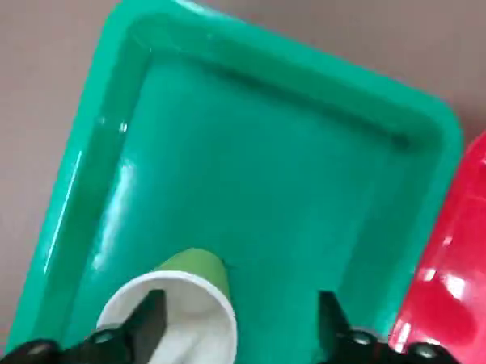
Reaching the red tray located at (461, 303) means the fingers travel 18.2 cm to the right, 5.6 cm down and 11.3 cm forward.
